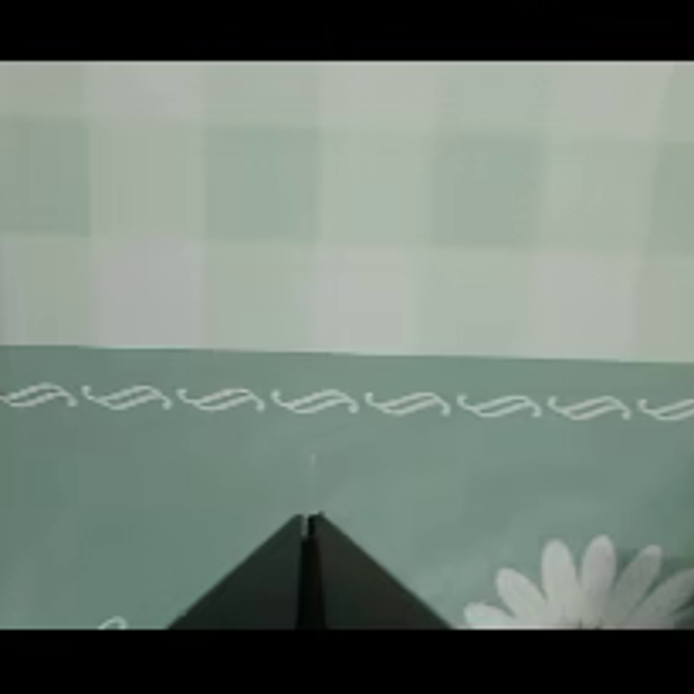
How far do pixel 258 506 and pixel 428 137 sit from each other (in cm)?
15.5

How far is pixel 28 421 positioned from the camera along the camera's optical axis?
28.7 cm

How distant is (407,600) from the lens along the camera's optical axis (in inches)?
5.57

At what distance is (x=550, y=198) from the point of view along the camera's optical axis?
29.5 centimetres

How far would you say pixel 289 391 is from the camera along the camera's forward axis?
29.9cm

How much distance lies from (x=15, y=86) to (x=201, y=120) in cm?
6.3

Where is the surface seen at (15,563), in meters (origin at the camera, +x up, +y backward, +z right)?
(-0.086, -0.298, -0.132)

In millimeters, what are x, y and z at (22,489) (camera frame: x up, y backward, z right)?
(-55, -293, -126)

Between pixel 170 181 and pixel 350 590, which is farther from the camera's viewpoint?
pixel 170 181

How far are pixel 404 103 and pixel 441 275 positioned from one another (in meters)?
0.06

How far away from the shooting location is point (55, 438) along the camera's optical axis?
11.39 inches

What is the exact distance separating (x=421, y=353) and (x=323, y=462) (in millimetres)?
57

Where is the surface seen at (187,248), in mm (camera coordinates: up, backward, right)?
(36, -283, -58)

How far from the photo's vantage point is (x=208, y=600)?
0.14 meters

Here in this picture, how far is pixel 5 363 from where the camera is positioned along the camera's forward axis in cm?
28.2

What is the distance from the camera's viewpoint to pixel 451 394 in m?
0.31

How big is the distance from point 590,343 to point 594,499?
0.07 meters

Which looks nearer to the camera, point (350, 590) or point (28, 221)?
point (350, 590)

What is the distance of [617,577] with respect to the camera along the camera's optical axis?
13.03 inches

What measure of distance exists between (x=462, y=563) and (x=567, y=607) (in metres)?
0.05

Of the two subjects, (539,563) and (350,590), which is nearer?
(350,590)
